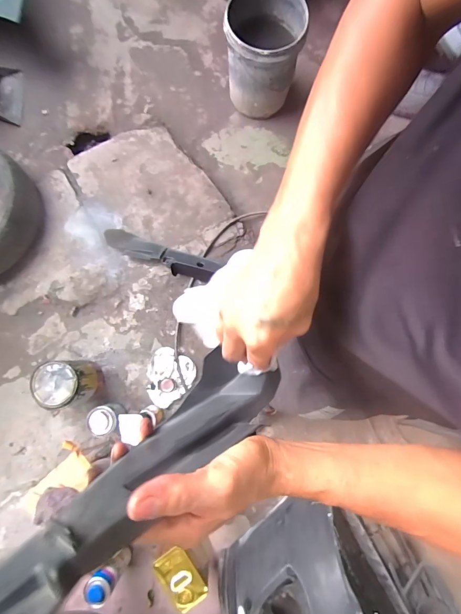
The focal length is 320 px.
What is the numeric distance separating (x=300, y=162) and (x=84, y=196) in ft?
4.325

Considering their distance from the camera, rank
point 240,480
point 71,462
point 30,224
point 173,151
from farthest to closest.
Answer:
point 173,151, point 30,224, point 71,462, point 240,480

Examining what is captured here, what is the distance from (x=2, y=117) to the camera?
1.464 m

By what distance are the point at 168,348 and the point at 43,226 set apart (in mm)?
713

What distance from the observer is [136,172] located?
55.09 inches

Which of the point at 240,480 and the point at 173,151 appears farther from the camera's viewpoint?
the point at 173,151

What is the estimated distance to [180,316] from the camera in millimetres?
465

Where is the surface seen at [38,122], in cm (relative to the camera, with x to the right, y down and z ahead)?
(-90.3, -86.9, 151.3)

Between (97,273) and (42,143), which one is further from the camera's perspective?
(42,143)

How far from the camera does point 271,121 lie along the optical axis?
1.418 metres

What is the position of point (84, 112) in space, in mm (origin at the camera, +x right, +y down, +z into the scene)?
(-689, -923, 1521)

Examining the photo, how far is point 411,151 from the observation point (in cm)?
21.0

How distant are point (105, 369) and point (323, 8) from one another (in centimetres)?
193.0

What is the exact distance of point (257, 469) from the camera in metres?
0.243

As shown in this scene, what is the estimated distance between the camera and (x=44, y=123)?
1520mm

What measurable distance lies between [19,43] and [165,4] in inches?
29.12

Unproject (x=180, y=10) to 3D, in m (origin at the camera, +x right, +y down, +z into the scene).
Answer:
(-0.240, -1.421, 1.541)

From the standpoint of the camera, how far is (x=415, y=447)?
30.1 cm

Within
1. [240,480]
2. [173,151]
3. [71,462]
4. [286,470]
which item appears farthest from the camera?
[173,151]

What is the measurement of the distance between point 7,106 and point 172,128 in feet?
2.470

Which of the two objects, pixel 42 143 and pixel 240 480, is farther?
pixel 42 143

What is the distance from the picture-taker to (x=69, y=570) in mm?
173

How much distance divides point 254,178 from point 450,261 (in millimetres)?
1343
